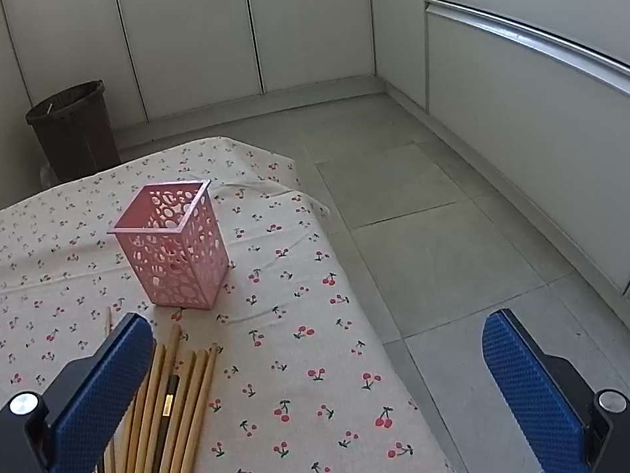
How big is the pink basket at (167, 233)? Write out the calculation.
True span: about 12.3 cm
Opposite edges: (153, 183), (185, 307)
Apparent span = sqrt((185 - 153)^2 + (307 - 183)^2) = 128 px
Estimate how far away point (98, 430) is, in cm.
7.1
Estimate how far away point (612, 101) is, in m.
0.456
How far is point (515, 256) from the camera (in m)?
0.729
